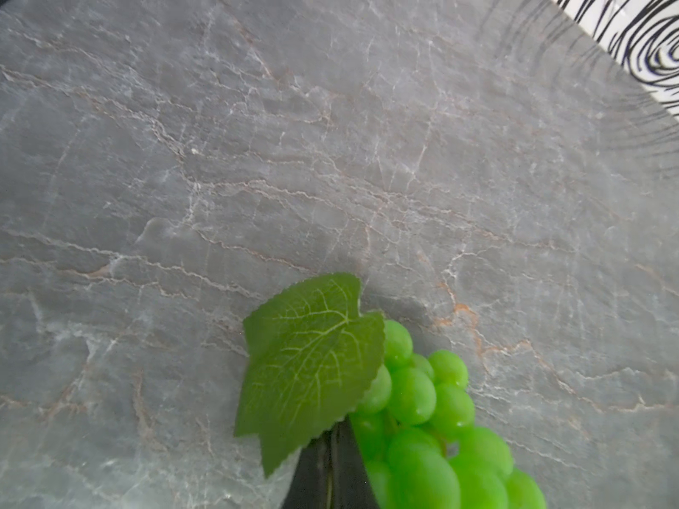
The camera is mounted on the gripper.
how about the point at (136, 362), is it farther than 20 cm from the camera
No

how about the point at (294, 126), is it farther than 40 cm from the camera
No

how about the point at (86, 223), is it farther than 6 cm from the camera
Yes

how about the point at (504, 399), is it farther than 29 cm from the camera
No

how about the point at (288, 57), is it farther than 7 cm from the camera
Yes

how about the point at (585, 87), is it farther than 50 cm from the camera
No

